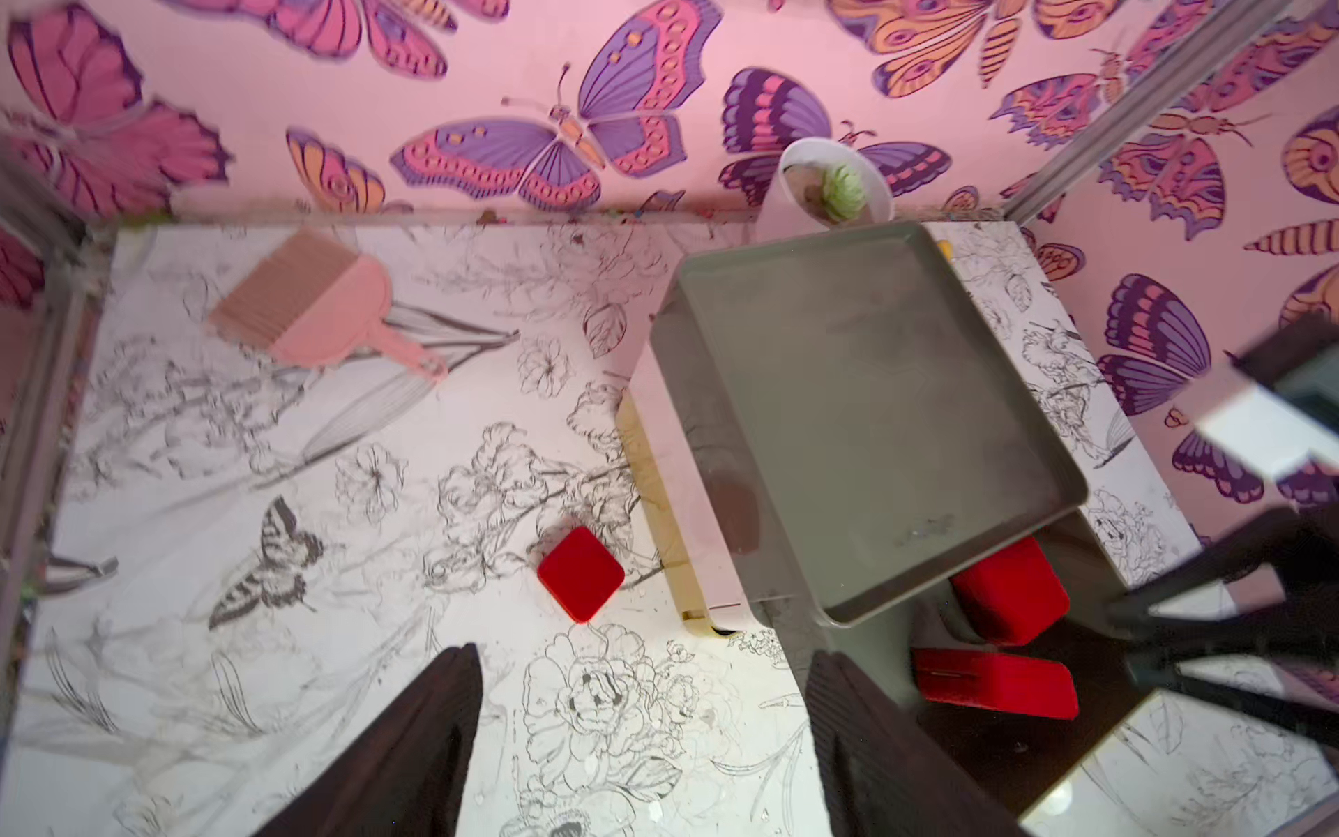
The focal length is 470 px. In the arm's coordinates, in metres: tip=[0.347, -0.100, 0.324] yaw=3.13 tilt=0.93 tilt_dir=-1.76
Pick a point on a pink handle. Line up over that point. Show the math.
Pink handle: pixel (388, 341)
Going straight down, the gripper lands at: (558, 657)
Gap right in the image: about -0.176 m
Gap up in the image: about 0.251 m
Image right, in the arm's axes = (cos(yaw), sin(yaw)) = (cos(3.13), sin(3.13)) = (-1.000, 0.012)
Image up, in the arm's axes = (-sin(yaw), cos(yaw)) = (-0.012, -1.000)
Move = gap right * image right + gap up * image up = -0.176 * (-1.000, 0.012) + 0.251 * (-0.012, -1.000) = (0.173, -0.253) m
New position = tip + move = (0.347, -0.100) + (0.173, -0.253) = (0.520, -0.353) m
Length of the move = sqrt(0.173^2 + (-0.253)^2) = 0.306 m
Already lined up (within 0.02 m)? 0.306 >= 0.02, so no
